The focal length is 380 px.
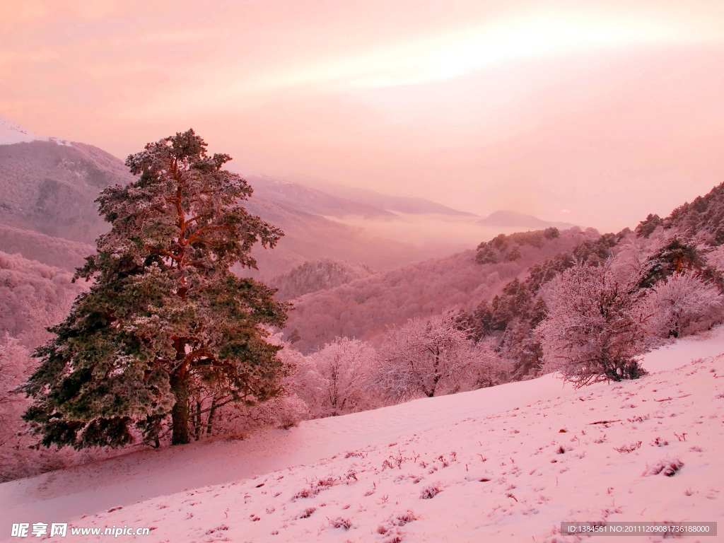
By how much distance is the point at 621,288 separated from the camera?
15.8 metres

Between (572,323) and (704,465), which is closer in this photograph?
(704,465)

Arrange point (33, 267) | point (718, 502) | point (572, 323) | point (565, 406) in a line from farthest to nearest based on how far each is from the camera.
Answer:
point (33, 267)
point (572, 323)
point (565, 406)
point (718, 502)

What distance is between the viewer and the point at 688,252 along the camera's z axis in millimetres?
31594

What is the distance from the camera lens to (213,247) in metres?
15.4

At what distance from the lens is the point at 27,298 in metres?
47.4

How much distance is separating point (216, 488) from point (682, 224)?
268ft

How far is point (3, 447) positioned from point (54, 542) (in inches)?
615

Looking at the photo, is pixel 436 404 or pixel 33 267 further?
pixel 33 267

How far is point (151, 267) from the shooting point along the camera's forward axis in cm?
1268

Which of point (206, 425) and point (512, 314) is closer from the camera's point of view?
point (206, 425)

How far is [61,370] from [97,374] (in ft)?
5.53

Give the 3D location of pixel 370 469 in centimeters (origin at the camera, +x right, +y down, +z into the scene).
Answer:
(19, 451, 879)

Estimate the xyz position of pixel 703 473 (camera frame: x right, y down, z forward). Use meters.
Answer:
(4.10, 2.42, 4.62)

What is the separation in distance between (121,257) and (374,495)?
10424 mm

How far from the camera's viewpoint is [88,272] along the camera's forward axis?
13.4 m

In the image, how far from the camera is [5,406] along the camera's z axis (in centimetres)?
1841

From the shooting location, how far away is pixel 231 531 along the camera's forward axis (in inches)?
256

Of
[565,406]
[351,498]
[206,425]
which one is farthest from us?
[206,425]

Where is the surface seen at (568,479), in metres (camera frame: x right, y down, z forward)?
(2.93, 2.96, 5.46)

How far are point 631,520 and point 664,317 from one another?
97.6ft

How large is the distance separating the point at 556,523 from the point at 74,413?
1251cm

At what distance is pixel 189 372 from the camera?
16.1 meters
